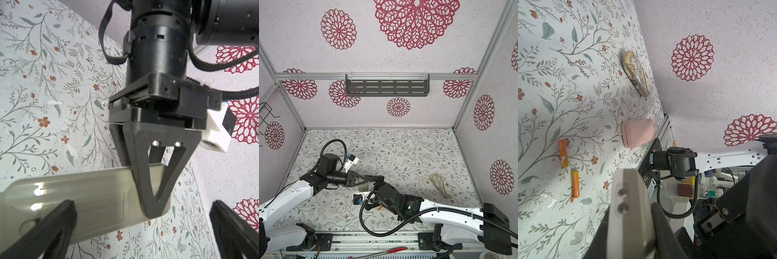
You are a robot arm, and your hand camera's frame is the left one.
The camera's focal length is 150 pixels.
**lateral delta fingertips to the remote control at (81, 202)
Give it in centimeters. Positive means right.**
-4

